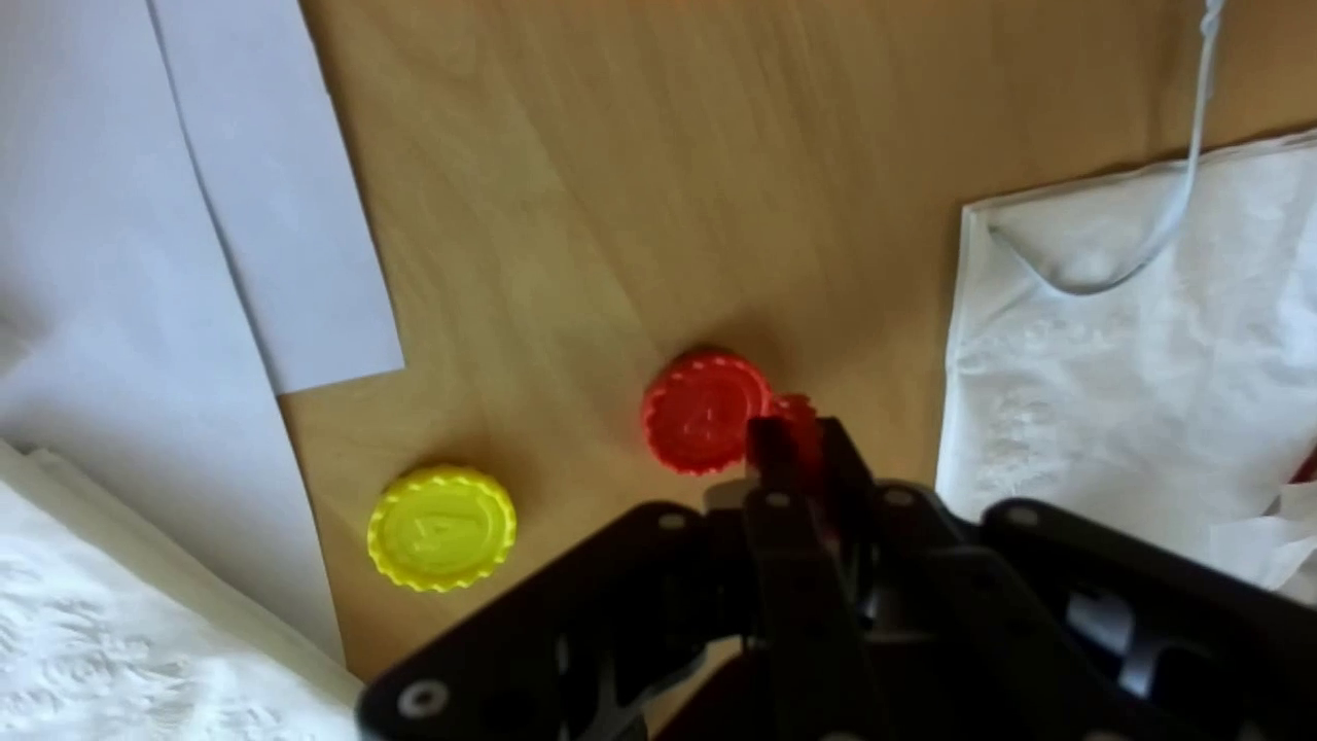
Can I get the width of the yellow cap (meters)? about 0.031 m
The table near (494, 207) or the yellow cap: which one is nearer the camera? the table
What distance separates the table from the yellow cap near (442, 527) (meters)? about 0.071 m
